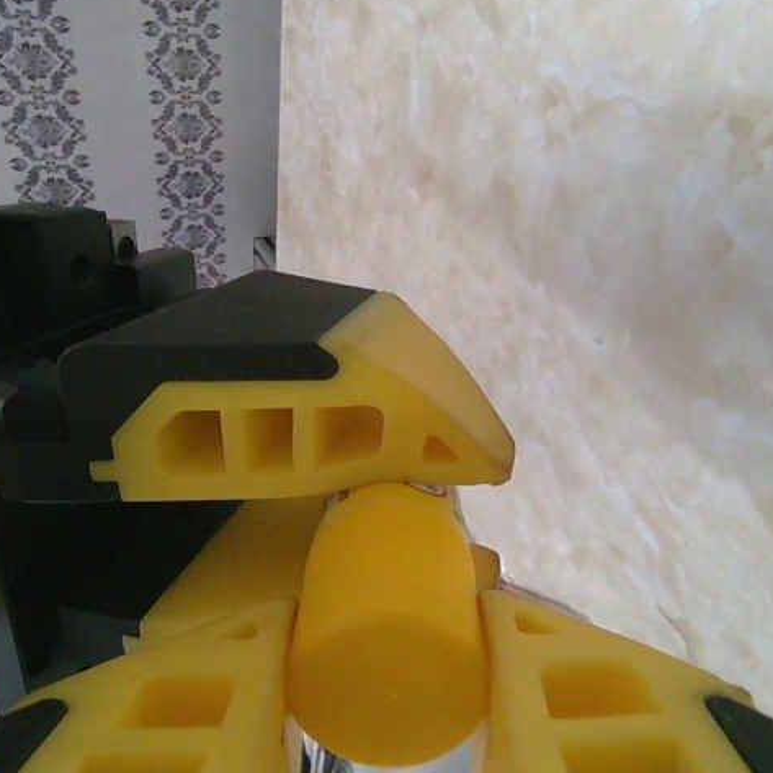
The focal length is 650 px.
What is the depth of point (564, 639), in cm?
7.6
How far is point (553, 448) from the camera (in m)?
0.328
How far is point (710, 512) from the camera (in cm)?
24.9
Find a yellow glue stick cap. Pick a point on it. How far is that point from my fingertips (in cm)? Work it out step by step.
Where the fingertips would meet: pixel (375, 630), depth ≈ 9.3 cm
Yellow glue stick cap: pixel (388, 665), depth ≈ 7.4 cm
Forward = object depth − fingertip depth = 7.4 − 9.3 = -1.9 cm
Right of the fingertips ≈ 0.1 cm
Down from the fingertips ≈ -0.3 cm
Straight-line distance = √(forward² + right² + down²) = √((-1.9)² + 0.1² + (-0.3)²) = 1.9 cm
